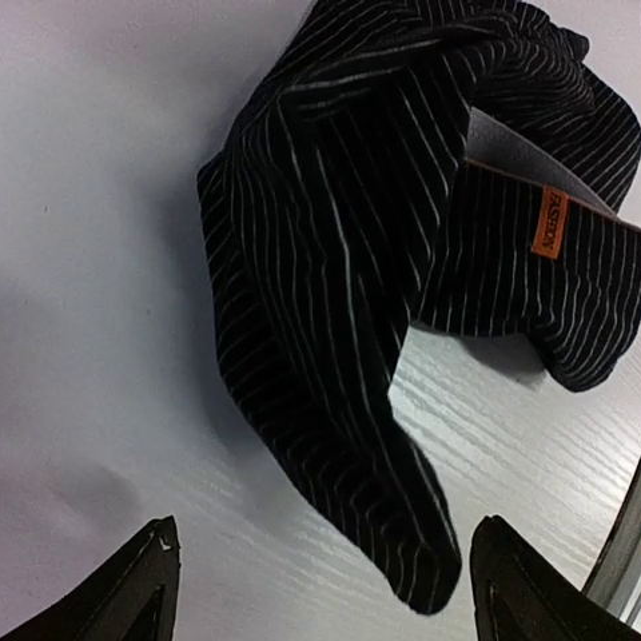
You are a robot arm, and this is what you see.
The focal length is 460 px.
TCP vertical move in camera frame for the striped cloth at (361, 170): Up.
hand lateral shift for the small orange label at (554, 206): Right 8.2 centimeters.
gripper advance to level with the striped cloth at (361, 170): 5.1 centimeters.
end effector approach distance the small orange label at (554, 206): 8.8 centimeters.
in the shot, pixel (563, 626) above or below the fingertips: Below.
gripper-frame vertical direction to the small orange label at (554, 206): Up.
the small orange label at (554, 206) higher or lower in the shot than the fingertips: Higher.
